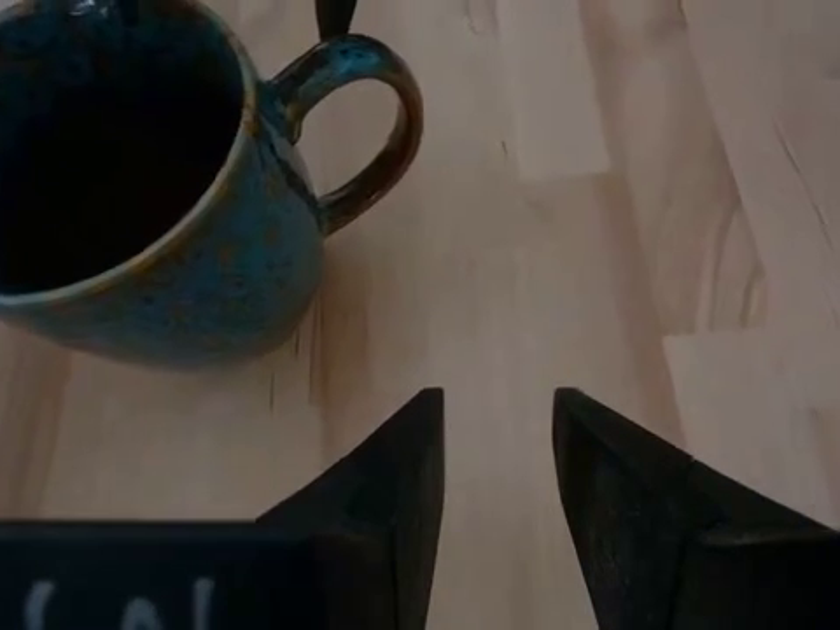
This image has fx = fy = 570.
From the current fingertip position, the handle at pixel (x=349, y=60) is reached by moving 4.0 centimeters to the left, 7.0 centimeters up and 7.5 centimeters forward.
The hand-frame displacement from the fingertips to the mug is 12.5 centimeters to the left, 2.4 centimeters up and 9.0 centimeters forward.
